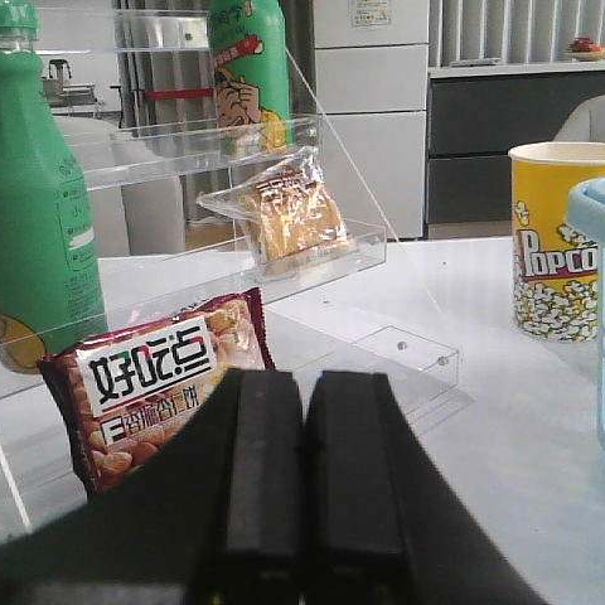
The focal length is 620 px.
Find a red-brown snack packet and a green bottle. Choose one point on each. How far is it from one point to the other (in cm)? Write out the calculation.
Red-brown snack packet: pixel (125, 387), depth ~ 34.6 cm
Green bottle: pixel (24, 192), depth ~ 33.5 cm
Gap across the image ~ 11.9 cm
Depth gap = 34.6 - 33.5 = 1.1 cm
Straight-line distance = sqrt(gap across the image**2 + depth gap**2) = sqrt(11.9**2 + 1.1**2) = 12.0 cm
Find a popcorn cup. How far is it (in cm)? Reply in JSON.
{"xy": [553, 257], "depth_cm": 57.2}
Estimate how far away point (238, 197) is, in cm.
50.7
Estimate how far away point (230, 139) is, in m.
0.503
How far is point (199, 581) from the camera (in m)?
0.062
